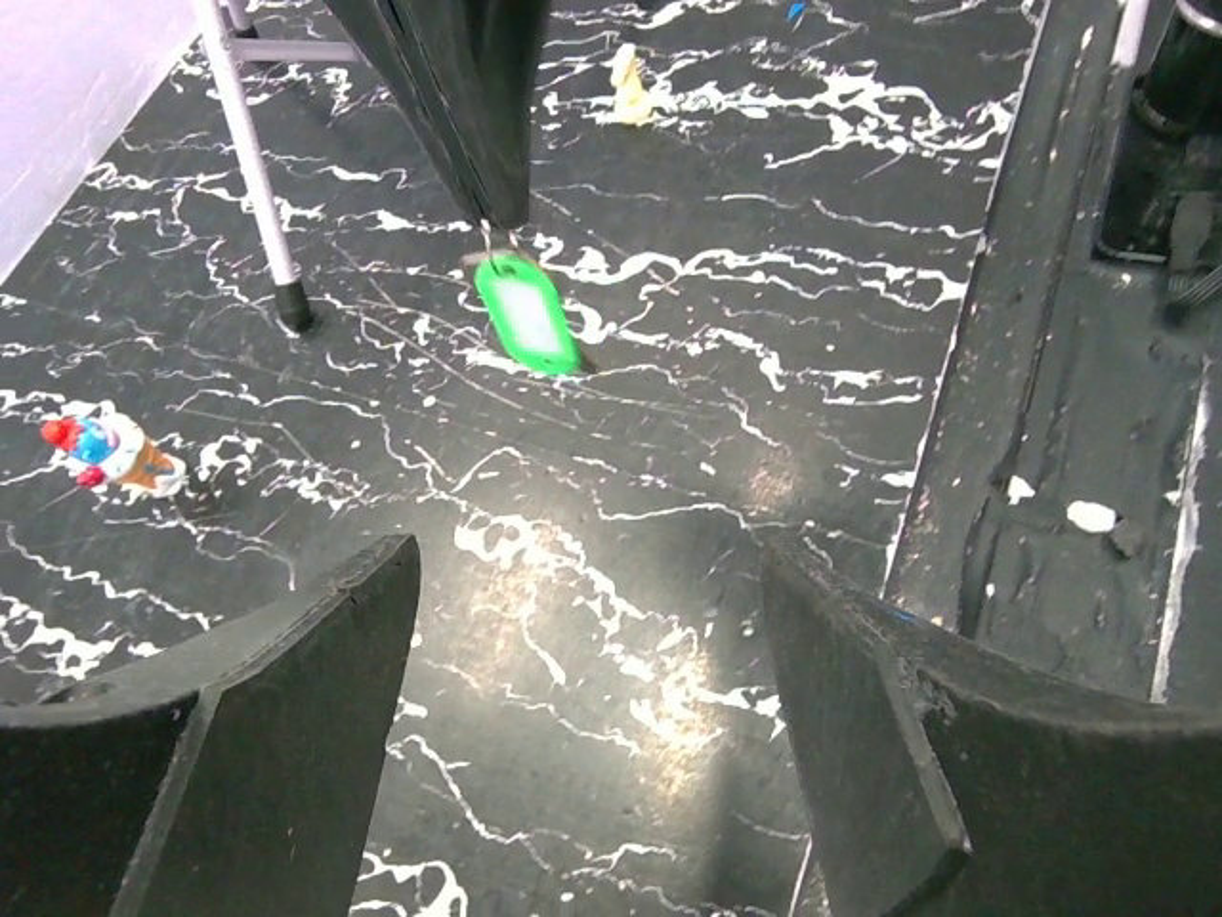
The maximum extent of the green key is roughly 3.3 cm.
